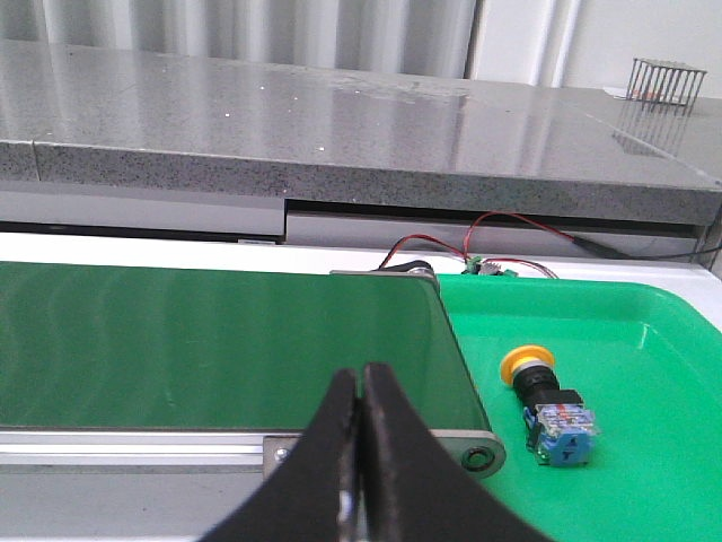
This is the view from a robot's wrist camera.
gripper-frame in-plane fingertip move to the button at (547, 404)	right: 4 inches, down: 5 inches
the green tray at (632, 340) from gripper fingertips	16 inches
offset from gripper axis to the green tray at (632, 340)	right: 9 inches, down: 6 inches
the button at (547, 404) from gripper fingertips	10 inches
